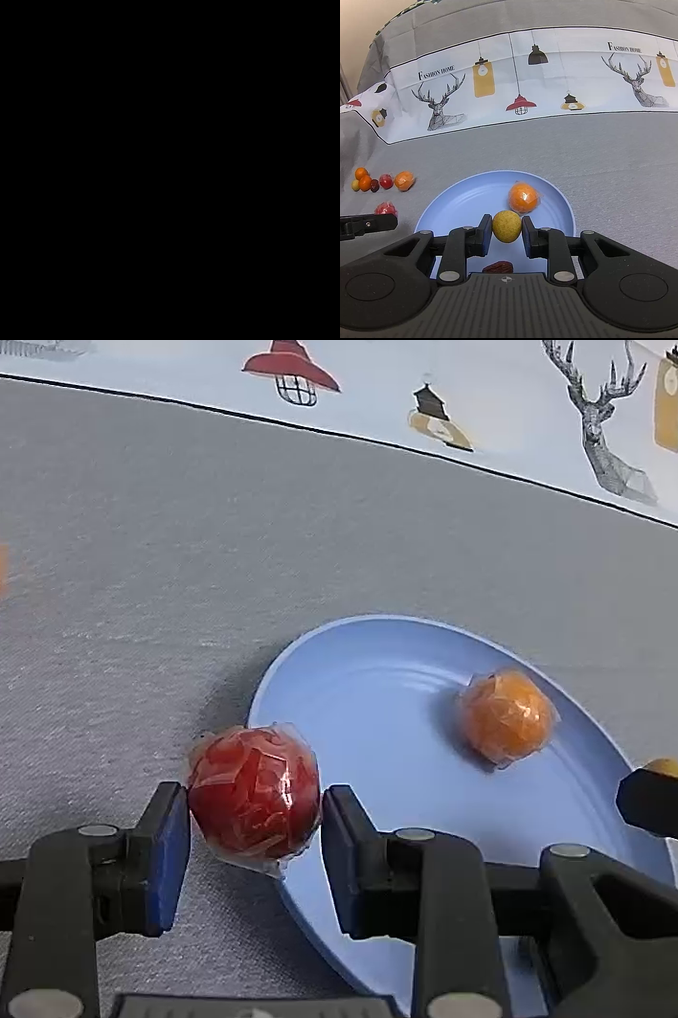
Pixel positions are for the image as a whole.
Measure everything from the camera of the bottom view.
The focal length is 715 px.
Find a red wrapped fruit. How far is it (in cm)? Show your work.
Pixel: (255, 791)
Edges: (250, 727), (257, 864)
Size in pixels = √((257 − 250)² + (864 − 727)²) = 137 px
True size ≈ 3.0 cm
Distance = focal length × true size ÷ size in pixels = 715 × 3.0 ÷ 137 = 15.7 cm
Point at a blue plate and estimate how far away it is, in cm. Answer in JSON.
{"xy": [358, 679], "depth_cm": 30.6}
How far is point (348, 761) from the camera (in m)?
0.28
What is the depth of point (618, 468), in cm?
68.8
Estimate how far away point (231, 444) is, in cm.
43.4
